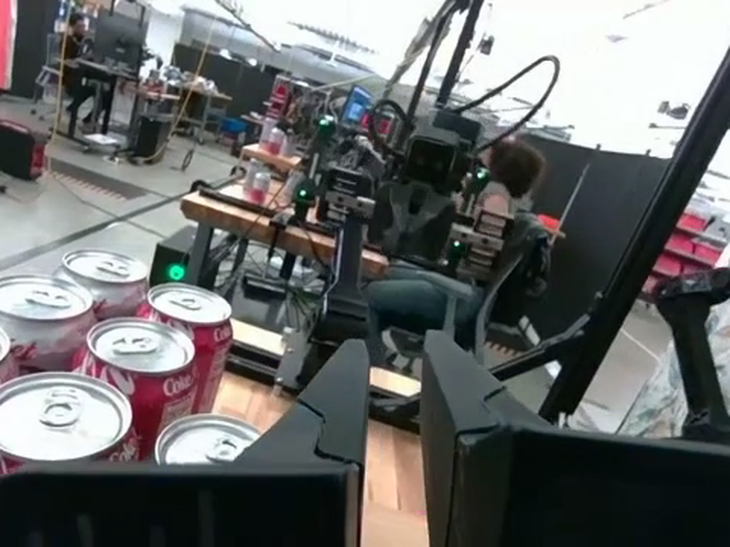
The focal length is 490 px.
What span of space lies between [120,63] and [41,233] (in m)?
2.798

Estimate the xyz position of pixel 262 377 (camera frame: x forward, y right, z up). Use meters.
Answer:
(0.770, -0.164, -0.165)

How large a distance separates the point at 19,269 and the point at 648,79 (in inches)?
187.78

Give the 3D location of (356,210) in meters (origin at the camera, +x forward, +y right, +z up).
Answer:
(0.487, -0.009, 0.062)

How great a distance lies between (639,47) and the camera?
167.42 inches

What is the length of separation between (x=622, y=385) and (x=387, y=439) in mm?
3916

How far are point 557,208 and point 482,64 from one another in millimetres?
1896

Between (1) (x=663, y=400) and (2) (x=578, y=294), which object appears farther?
(2) (x=578, y=294)

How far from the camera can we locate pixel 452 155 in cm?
46.7

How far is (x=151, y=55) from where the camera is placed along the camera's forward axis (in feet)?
16.699

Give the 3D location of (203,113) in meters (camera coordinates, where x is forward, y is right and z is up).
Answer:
(5.367, -1.814, 1.792)

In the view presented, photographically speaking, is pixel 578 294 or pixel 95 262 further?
pixel 578 294

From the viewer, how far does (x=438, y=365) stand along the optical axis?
91 millimetres

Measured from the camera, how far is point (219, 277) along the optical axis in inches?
107.63

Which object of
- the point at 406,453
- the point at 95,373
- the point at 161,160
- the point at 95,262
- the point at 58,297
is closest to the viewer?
the point at 95,373

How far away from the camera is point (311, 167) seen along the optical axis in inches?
81.36

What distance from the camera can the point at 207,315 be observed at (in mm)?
308

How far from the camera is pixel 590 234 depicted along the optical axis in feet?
12.858

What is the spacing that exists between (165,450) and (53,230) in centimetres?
354.2

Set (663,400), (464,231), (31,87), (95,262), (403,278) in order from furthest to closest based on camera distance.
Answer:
(31,87) > (663,400) > (403,278) > (464,231) > (95,262)

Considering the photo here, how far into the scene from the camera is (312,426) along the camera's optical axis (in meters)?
0.073

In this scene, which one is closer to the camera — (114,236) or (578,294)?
(114,236)

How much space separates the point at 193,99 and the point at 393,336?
439.2cm
